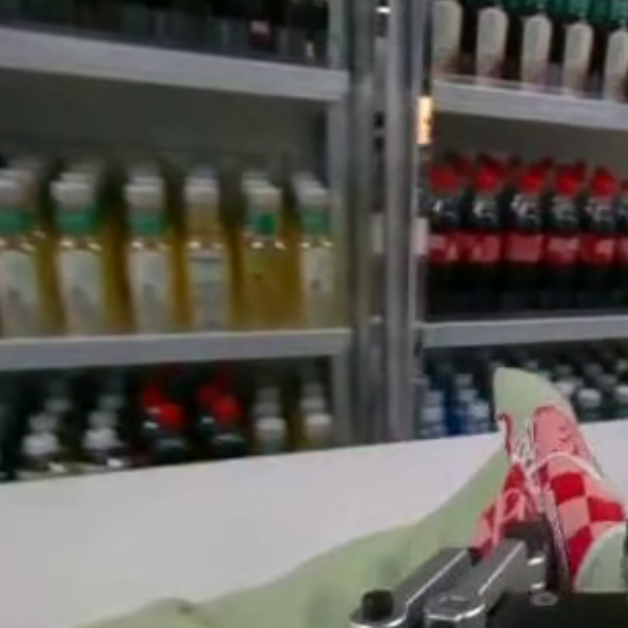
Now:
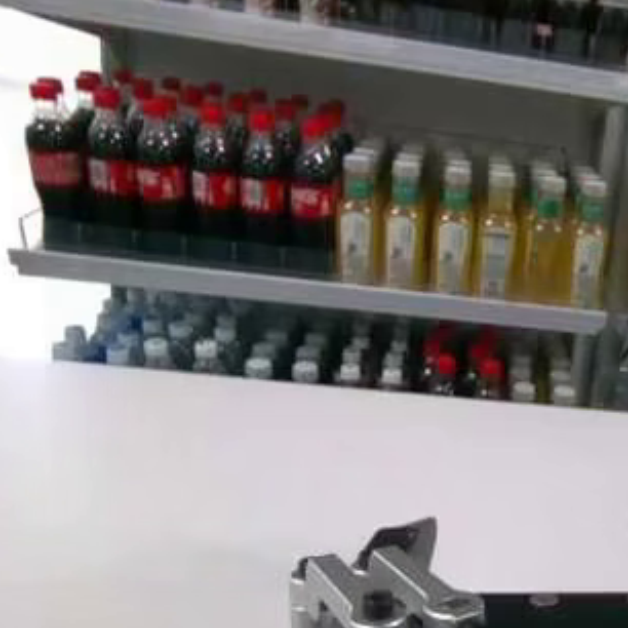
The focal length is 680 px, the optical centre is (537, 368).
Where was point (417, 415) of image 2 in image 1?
[69, 510]
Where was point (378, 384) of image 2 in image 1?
[83, 453]
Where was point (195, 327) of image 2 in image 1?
out of view
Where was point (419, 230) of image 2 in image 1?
[106, 264]
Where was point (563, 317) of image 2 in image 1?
[304, 340]
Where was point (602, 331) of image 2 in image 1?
[351, 349]
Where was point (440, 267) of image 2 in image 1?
[140, 304]
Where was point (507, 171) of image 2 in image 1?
[208, 185]
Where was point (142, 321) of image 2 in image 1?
out of view
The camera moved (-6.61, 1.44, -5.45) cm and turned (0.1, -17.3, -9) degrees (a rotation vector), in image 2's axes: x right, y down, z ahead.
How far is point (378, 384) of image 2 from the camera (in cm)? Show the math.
Same point in image 1: (83, 453)
Lens distortion: small
With the camera's turn undone = (83, 453) rotated by (-0.1, 17.3, 9) degrees = (329, 395)
Shift in x = 329 - 378 = -49 px
Pixels from centre = 329 - 537 = -208 px
Depth = (focal length * move right - pixels from centre * move ahead) / shift = (680 * (-6.61) - (-208) * (-5.45)) / (-49) = (-4494.8 - 1133.6) / (-49) = -5628.4 / (-49) = 114.9 cm
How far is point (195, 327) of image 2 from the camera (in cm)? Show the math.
Same point in image 1: out of view, so can't triangulate
Depth by eye: about 113.9 cm
